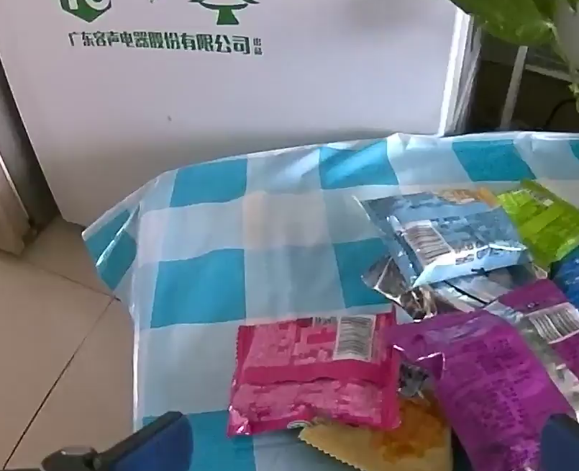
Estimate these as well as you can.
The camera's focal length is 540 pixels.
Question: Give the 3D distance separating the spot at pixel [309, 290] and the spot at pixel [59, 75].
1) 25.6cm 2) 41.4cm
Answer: 2)

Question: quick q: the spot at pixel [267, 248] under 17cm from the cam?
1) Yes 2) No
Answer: 2)

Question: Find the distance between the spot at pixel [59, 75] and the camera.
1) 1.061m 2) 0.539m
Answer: 2)

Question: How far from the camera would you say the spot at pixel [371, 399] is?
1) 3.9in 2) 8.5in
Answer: 2)

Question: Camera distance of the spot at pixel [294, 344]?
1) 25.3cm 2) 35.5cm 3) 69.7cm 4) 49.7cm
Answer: 1)

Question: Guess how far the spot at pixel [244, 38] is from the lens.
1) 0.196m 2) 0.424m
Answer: 2)

